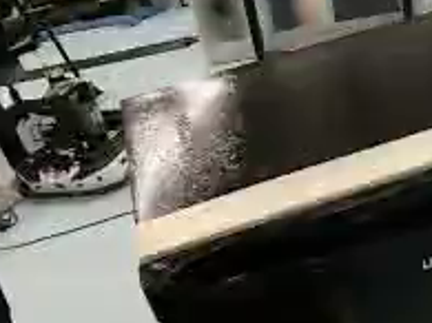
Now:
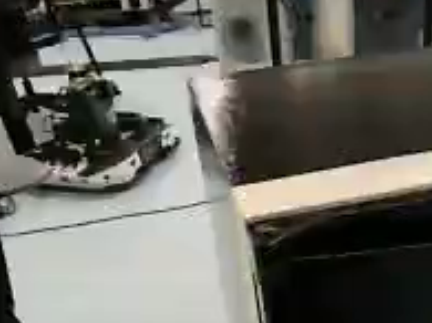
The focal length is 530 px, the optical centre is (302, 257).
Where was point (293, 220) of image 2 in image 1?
[184, 255]
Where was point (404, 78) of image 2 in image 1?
[322, 77]
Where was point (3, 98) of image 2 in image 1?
out of view
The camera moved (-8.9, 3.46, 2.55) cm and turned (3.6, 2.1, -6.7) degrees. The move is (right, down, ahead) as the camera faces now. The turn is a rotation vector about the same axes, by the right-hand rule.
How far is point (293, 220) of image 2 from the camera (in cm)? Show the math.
Same point in image 1: (184, 255)
Lens distortion: small
With the camera's turn undone = (184, 255) rotated by (-3.6, -2.1, 6.7) degrees = (162, 273)
Parallax in x = 162 − 293 = -131 px
Pixels from centre = 162 − 302 = -140 px
Depth = (focal length × move right − pixels from centre × move ahead) / parallax = (530 × (-8.9) − (-140) × 2.55) / (-131) = (-4717 − (-357)) / (-131) = -4360 / (-131) = 33.3 cm
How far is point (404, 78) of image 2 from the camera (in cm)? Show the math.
Same point in image 1: (322, 77)
Lens distortion: small
With the camera's turn undone = (322, 77) rotated by (-3.6, -2.1, 6.7) degrees = (321, 116)
Parallax in x = 321 − 404 = -83 px
Pixels from centre = 321 − 302 = 19 px
Depth = (focal length × move right − pixels from centre × move ahead) / parallax = (530 × (-8.9) − 19 × 2.55) / (-83) = (-4717 − 48.45) / (-83) = -4765.45 / (-83) = 57.4 cm
